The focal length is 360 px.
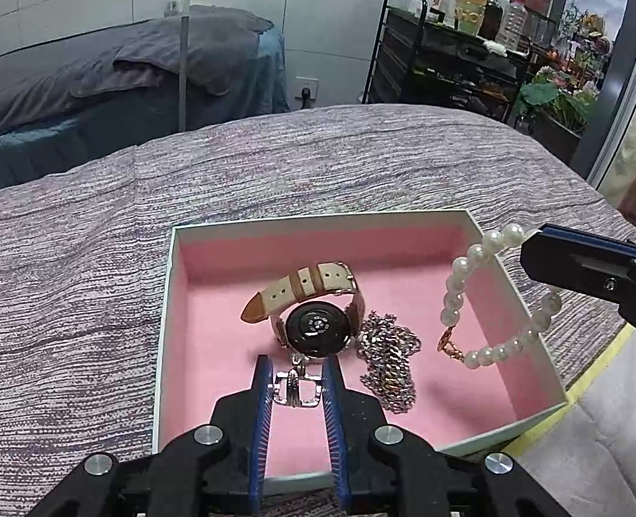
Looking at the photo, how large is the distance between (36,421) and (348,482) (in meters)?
0.196

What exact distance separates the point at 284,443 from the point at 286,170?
241 millimetres

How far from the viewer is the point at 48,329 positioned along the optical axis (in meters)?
0.194

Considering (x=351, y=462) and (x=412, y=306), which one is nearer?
(x=351, y=462)

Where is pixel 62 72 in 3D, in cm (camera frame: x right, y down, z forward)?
(-55.6, -42.2, 57.8)

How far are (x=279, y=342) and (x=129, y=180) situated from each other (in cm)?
22.9

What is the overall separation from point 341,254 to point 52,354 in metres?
0.206

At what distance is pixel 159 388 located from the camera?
13.6cm

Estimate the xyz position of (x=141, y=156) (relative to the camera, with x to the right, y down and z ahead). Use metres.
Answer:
(-0.188, -0.111, 0.346)

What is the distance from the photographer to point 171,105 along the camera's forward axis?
64.1cm

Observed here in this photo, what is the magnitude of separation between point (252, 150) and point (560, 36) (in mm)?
5243

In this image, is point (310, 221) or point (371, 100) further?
point (371, 100)

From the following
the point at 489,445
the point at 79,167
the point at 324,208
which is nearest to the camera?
the point at 489,445

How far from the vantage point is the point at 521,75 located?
2.687 feet

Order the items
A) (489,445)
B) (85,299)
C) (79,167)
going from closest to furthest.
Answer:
(489,445) < (85,299) < (79,167)

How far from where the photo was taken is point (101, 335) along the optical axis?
0.653 ft

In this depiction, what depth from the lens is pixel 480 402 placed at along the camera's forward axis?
19.2 cm

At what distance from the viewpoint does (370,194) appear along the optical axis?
31.7cm

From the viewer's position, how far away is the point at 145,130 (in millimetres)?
671

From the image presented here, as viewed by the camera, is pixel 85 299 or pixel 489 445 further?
pixel 85 299

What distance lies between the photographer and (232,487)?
0.210 ft

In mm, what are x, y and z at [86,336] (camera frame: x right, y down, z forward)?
(-149, 50, 195)

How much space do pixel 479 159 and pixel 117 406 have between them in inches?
16.58
